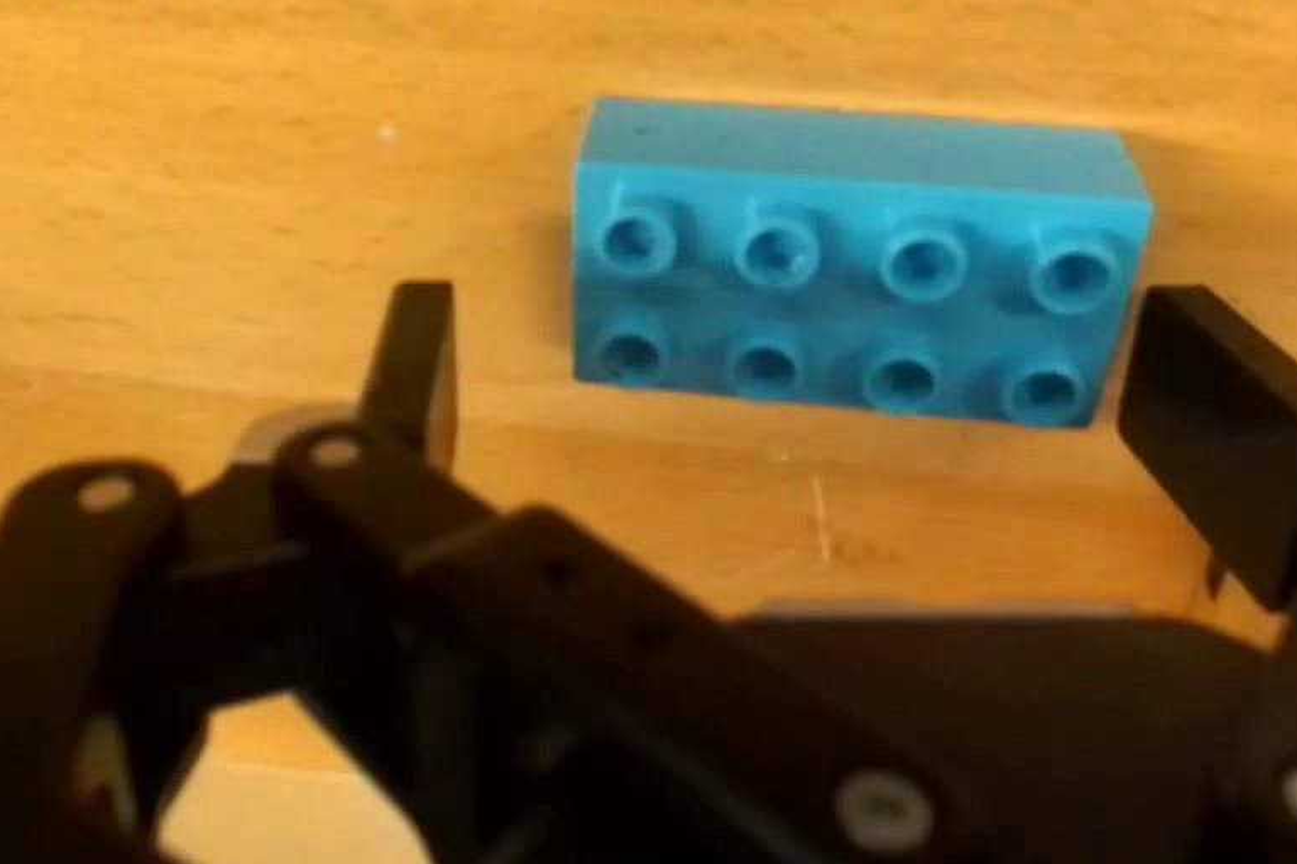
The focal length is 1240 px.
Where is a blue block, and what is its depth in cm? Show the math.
Location: (839, 259)
Edge pixels: (574, 242), (1132, 282)
Apparent size = √((1132 − 574)² + (282 − 242)²) = 559 px
Actual size ≈ 6.8 cm
Depth = focal length × actual size ÷ apparent size = 1240 × 6.8 ÷ 559 = 15.1 cm
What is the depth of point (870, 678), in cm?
8.9
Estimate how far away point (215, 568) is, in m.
0.110
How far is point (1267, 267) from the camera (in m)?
0.169
